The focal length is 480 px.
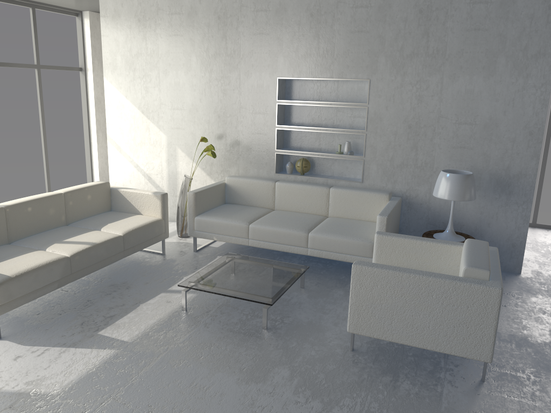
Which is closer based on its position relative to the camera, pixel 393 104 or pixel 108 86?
pixel 393 104

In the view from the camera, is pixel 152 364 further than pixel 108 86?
No

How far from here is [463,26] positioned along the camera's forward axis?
13.3ft

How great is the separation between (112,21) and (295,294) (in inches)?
150

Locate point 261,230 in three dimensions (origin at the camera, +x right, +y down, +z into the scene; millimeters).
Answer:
(-128, 219, 4273)

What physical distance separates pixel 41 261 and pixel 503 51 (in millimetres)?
3949

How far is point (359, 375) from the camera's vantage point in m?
2.71

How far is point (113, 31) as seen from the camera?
5.42m

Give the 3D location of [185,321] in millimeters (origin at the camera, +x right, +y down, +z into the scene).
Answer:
(-612, 789, 3261)

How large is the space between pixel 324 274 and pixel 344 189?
881 millimetres

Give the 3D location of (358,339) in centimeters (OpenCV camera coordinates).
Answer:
(54, 86, 309)

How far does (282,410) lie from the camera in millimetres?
2396

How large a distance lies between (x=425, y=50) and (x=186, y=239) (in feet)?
9.70

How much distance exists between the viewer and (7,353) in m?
2.83

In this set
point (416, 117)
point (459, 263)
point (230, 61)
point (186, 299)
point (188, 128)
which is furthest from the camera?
point (188, 128)

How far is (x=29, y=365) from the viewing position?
2705 millimetres

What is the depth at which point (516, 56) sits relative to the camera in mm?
3964

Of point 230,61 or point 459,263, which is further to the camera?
point 230,61

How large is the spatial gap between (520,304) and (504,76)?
6.19 ft

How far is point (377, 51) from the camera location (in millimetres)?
4375

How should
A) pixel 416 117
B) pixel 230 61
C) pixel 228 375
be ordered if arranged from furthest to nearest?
pixel 230 61
pixel 416 117
pixel 228 375

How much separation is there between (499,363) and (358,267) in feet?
3.47

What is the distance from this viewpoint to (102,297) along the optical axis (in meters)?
3.59
